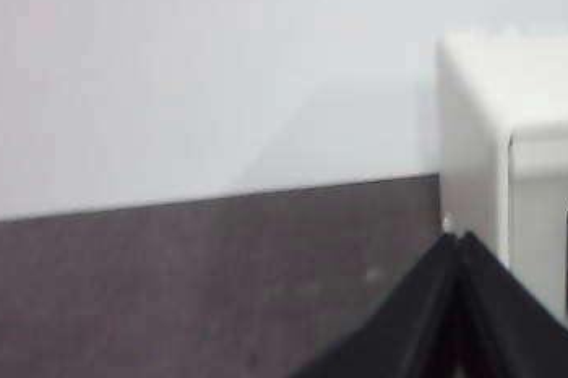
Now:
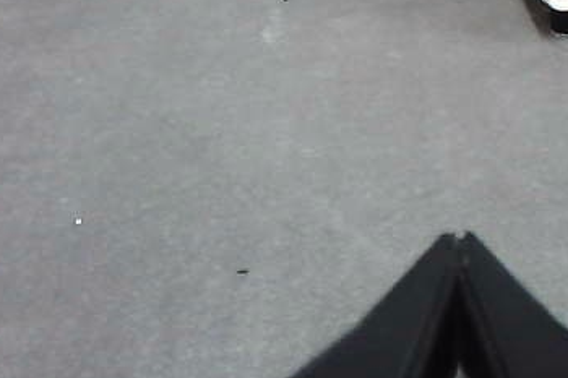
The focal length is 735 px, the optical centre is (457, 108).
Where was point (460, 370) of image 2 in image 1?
on the gripper
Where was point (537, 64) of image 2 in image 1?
out of view
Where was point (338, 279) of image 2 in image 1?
out of view
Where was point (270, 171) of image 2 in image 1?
out of view
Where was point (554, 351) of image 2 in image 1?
on the gripper
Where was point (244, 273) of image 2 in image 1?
out of view
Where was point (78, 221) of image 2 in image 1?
out of view
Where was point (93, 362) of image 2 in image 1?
out of view
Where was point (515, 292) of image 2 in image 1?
on the gripper
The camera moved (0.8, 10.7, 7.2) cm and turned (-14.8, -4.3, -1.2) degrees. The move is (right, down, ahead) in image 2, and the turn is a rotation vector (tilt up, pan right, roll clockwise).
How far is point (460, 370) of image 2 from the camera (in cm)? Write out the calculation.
In image 1: it moves with the camera, so can't triangulate
Depth: about 12.0 cm
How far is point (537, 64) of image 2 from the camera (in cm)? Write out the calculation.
In image 1: out of view, so can't triangulate
Depth: about 39.8 cm
